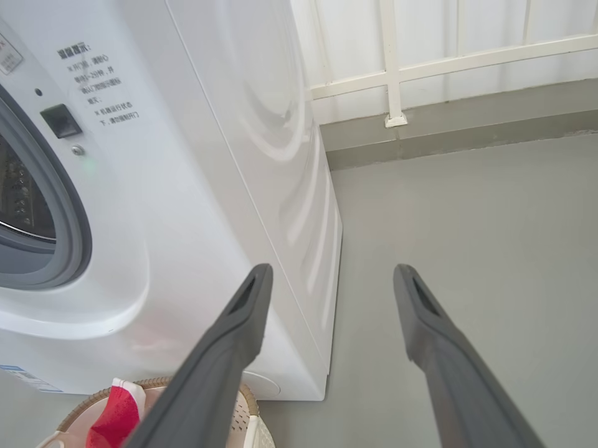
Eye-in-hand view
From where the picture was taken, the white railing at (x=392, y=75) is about 1.051 meters away.
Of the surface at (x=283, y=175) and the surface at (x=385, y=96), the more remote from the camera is the surface at (x=385, y=96).
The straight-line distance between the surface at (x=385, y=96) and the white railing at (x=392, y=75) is 0.126 meters.
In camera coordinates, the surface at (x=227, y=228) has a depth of 0.270 meters.
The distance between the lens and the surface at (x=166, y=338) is 0.395 meters.
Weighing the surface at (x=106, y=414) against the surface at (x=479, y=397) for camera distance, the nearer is the surface at (x=479, y=397).
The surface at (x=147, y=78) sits 0.204 meters from the camera.
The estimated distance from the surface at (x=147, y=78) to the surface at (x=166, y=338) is 0.315 meters.
